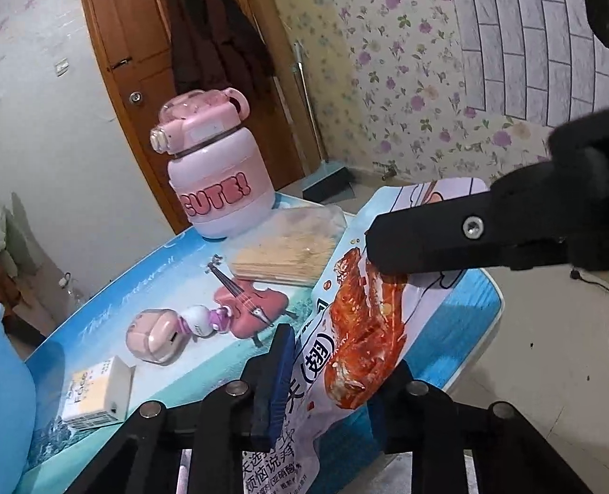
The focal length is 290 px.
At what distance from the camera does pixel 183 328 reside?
188mm

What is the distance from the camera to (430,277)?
7.8 cm

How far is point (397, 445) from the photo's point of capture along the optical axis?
0.06 meters

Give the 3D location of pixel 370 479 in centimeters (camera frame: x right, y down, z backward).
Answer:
(2.6, 9.8, -9.2)

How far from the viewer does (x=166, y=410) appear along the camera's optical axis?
67 mm

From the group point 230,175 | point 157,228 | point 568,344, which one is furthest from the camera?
point 157,228

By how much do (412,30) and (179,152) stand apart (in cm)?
101.4

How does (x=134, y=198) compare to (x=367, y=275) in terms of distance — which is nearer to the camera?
(x=367, y=275)

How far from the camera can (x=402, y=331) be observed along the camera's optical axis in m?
0.08

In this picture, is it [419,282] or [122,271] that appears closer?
[419,282]

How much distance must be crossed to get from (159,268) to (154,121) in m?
1.36

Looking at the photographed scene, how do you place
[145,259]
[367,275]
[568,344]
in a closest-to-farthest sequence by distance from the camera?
[367,275]
[145,259]
[568,344]

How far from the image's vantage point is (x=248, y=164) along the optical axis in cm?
28.7

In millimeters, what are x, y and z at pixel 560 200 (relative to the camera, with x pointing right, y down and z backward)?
(36, -7, -29)

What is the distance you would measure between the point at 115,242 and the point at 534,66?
2003 mm

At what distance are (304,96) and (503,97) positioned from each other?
1.02 m

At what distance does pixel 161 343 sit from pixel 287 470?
12.9cm

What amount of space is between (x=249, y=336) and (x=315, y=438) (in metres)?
0.10

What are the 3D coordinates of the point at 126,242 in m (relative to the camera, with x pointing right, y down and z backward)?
(-1.022, -0.037, -1.444)

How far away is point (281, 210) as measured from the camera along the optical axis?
33.1cm

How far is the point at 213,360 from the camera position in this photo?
0.573ft

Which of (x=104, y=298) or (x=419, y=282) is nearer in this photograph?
(x=419, y=282)

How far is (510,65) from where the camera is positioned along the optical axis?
0.59 meters
